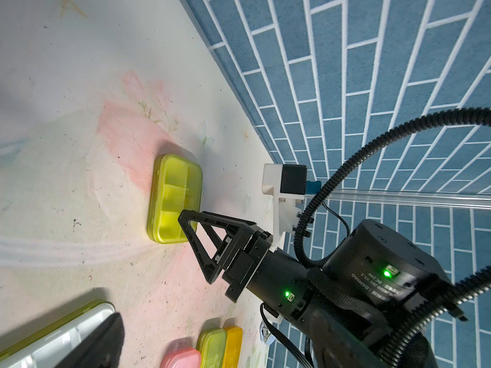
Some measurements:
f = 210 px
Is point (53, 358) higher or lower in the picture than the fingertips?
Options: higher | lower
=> lower
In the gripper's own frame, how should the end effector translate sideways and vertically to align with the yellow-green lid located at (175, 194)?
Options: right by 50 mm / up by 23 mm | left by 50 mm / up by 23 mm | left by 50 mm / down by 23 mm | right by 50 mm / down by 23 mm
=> left by 50 mm / down by 23 mm
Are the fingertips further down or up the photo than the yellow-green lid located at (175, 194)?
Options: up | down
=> down
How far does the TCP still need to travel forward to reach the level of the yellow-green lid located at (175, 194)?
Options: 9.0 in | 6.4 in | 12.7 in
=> 6.4 in
